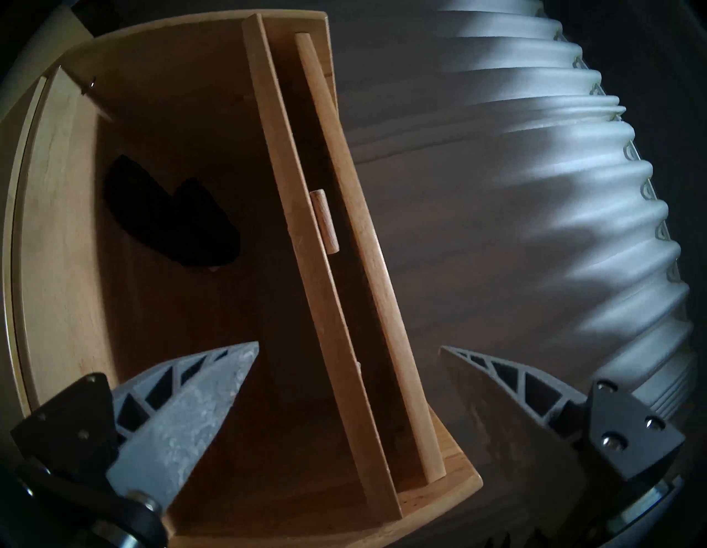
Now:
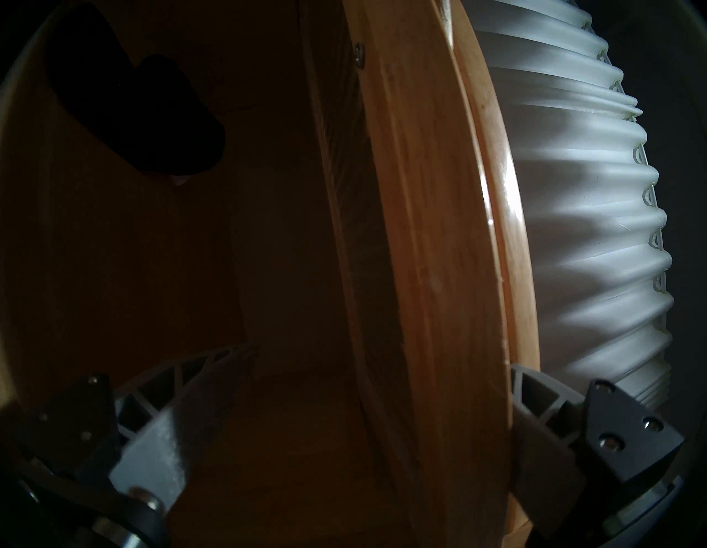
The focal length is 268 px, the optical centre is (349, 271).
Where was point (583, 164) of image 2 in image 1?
[571, 176]
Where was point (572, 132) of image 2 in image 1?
[556, 148]
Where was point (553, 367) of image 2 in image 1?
[576, 378]
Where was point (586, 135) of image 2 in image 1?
[571, 146]
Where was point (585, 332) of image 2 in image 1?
[603, 338]
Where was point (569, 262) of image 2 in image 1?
[573, 273]
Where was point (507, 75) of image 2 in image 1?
[485, 109]
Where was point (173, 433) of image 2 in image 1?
on the gripper
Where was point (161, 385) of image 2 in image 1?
on the gripper
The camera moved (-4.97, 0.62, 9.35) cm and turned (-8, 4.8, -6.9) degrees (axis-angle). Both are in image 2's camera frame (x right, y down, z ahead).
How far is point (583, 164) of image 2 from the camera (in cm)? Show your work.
Same point in image 1: (571, 176)
Lens distortion: too large to triangulate
Depth ≈ 104.4 cm
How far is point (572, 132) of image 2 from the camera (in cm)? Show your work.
Same point in image 1: (556, 148)
Lens distortion: too large to triangulate
Depth ≈ 103.0 cm
